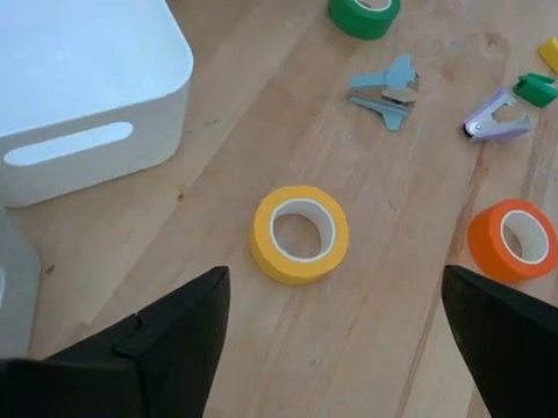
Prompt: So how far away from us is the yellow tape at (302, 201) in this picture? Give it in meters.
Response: 0.244 meters.

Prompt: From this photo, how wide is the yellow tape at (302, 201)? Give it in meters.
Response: 0.062 meters.

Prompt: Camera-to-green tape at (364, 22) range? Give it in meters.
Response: 0.329 meters.

